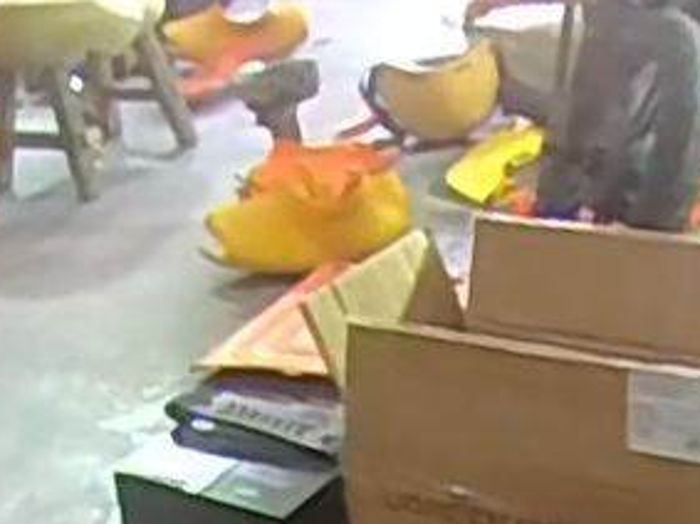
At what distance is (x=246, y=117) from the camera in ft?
6.065

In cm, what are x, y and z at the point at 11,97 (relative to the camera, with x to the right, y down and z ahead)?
(-38.4, -18.7, 177.3)

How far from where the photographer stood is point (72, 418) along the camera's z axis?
5.122ft

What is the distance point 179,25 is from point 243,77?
33.1 cm

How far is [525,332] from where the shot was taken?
1.087 m

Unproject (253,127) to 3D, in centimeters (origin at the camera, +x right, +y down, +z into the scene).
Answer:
(-11.2, -15.6, 182.9)

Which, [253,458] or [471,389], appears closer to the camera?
[471,389]

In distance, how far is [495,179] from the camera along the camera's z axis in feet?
7.167

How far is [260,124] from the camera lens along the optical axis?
1.833 m

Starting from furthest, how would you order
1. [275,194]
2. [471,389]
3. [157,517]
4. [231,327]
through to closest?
[275,194], [231,327], [157,517], [471,389]

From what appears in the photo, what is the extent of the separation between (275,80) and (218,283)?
23.0 centimetres

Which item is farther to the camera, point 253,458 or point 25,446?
point 25,446

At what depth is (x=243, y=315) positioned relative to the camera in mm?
1687

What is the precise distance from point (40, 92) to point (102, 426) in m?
0.443

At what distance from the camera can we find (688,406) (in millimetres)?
836

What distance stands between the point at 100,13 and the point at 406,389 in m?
0.936

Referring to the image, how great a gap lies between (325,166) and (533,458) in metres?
0.936

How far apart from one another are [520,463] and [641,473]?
71 mm

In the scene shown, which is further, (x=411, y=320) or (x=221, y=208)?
(x=221, y=208)

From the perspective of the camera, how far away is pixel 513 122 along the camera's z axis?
218.3cm

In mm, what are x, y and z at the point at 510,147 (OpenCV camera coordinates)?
(219, -157, 2176)

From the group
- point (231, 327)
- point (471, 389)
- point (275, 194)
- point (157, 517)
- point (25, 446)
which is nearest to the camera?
point (471, 389)

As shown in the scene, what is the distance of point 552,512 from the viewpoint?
0.922 metres
